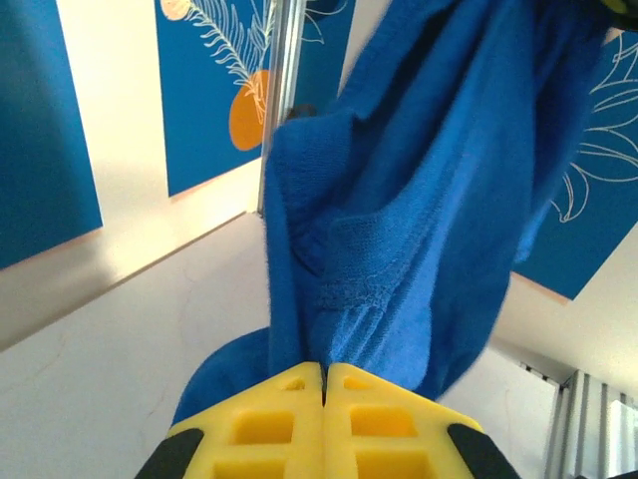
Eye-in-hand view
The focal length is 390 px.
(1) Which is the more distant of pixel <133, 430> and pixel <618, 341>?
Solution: pixel <618, 341>
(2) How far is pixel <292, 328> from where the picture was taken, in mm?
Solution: around 104 mm
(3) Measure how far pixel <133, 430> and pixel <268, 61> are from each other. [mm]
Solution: around 650 mm
